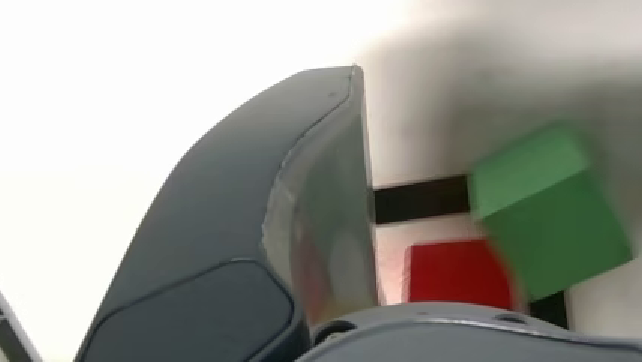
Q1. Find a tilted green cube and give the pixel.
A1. x=551, y=212

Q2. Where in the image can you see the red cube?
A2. x=453, y=272

